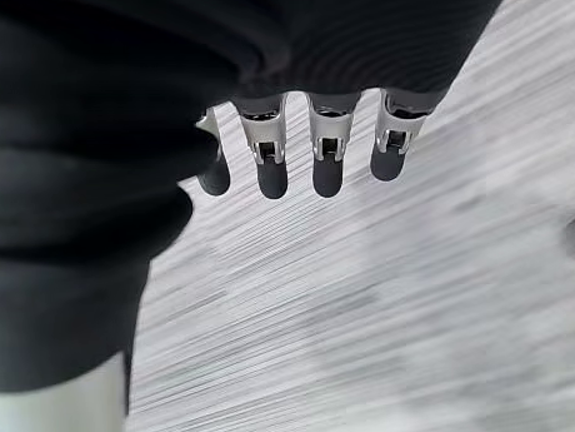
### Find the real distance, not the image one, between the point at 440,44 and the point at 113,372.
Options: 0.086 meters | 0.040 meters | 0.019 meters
0.086 meters

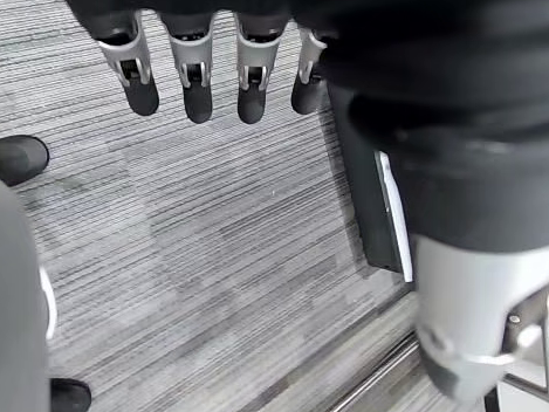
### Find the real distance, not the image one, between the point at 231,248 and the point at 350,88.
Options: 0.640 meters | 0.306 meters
0.640 meters

